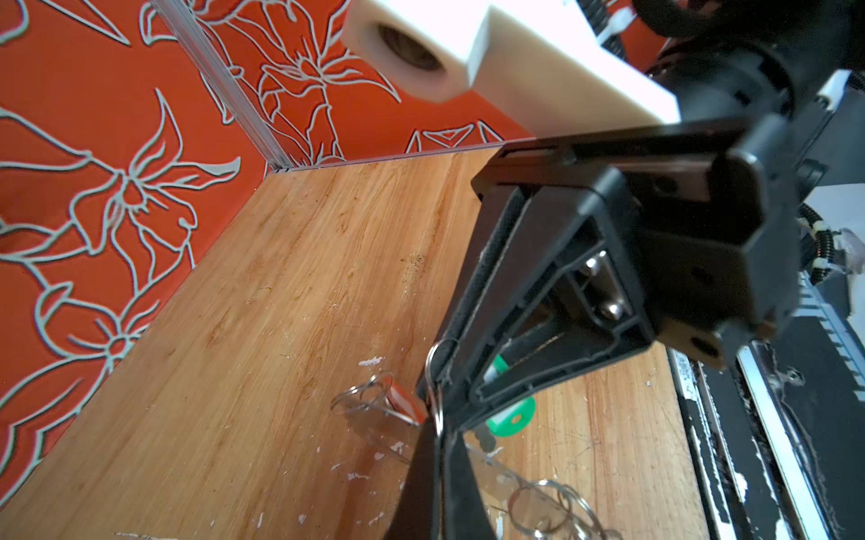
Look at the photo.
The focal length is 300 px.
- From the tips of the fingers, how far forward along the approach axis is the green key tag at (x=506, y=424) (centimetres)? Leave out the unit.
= 1.9
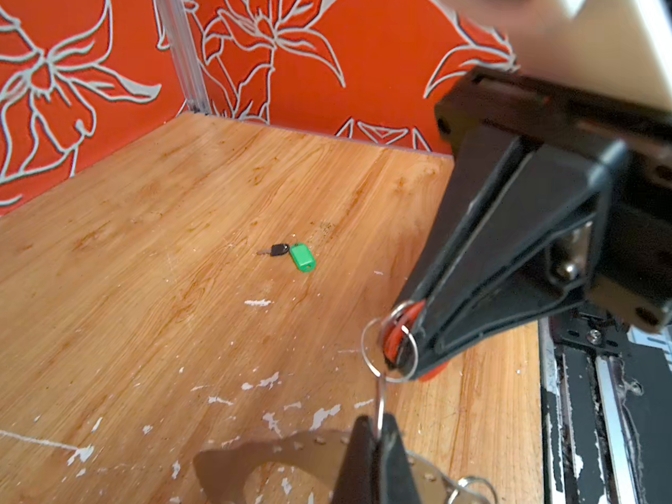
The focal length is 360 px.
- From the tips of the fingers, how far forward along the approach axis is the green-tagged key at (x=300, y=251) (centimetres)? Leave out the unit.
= 33.0
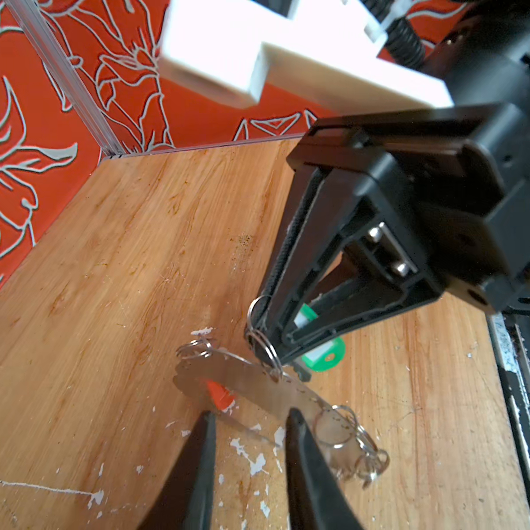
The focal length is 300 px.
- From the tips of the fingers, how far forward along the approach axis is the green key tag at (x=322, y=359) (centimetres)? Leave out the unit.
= 5.0
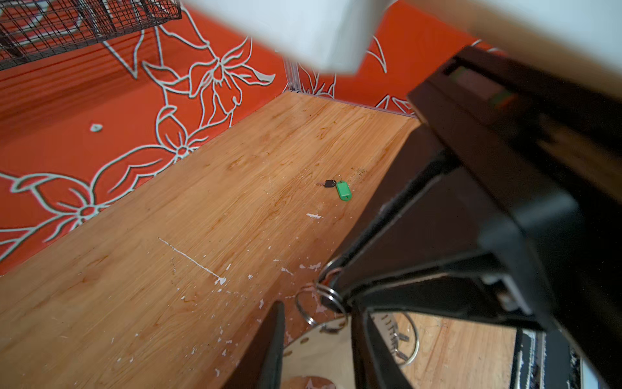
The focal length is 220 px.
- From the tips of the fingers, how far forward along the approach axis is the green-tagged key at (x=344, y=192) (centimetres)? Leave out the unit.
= 30.8
